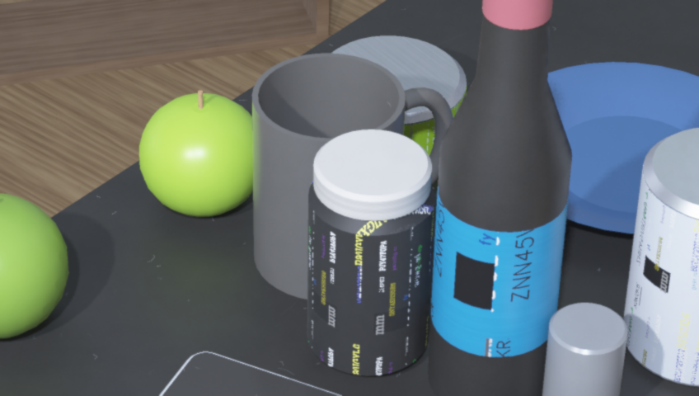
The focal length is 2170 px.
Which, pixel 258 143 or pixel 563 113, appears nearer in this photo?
pixel 258 143

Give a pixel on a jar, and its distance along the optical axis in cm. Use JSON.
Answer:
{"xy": [370, 252], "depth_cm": 101.2}

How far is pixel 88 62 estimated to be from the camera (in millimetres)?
2869

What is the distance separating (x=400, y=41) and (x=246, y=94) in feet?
0.312

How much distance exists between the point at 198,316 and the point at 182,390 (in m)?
0.065

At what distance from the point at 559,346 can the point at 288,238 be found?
0.528 ft

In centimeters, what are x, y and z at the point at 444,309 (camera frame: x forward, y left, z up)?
(102.0, -4.5, -5.3)

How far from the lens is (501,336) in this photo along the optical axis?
1013 millimetres

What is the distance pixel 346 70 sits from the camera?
111.1 centimetres

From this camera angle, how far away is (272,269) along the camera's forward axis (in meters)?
1.114

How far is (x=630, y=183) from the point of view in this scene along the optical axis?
3.898ft

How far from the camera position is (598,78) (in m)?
1.249

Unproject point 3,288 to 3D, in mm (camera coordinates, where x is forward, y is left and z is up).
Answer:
(1042, 166, -43)

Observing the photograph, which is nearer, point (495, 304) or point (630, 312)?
point (495, 304)

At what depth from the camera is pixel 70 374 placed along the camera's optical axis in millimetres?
1065

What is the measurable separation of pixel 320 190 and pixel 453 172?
7.3 centimetres

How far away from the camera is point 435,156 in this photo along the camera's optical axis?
1139 millimetres

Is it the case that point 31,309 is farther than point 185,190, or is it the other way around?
point 185,190
